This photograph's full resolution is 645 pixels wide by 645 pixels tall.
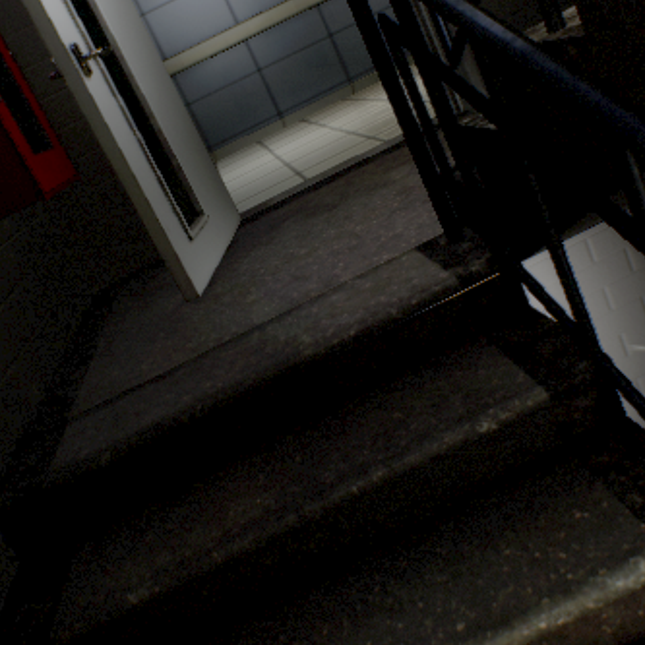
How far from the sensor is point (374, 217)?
233cm

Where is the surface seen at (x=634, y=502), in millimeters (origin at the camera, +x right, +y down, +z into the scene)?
(588, 326, 1319)

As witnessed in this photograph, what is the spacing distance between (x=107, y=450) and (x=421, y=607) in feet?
2.68

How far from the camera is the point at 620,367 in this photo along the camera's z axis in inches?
160

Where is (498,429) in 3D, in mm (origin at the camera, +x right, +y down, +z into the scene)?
(379, 217, 1458)

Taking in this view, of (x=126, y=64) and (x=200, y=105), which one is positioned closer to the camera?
(x=126, y=64)

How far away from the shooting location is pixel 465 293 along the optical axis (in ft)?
5.46

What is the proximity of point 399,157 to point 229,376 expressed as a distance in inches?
67.8

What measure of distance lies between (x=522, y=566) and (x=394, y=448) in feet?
1.05

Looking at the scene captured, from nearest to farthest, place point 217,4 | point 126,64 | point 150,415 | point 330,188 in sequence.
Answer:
point 150,415, point 126,64, point 330,188, point 217,4

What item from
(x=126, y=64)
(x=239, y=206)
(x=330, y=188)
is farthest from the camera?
(x=239, y=206)

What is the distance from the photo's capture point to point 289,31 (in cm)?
591

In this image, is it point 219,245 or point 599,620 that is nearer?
point 599,620

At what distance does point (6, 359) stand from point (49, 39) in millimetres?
1096

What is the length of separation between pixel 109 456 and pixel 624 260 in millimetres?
3276

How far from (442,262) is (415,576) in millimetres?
774

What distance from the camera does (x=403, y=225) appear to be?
2.12m

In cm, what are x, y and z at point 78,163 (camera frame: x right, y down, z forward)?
(-126, -82, 300)

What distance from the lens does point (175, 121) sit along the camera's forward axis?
274cm

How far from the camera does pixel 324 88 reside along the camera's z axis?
619cm

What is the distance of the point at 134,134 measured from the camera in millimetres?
2252

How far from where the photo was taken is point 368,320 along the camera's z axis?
1.62 m

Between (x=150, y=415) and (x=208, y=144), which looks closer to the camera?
(x=150, y=415)
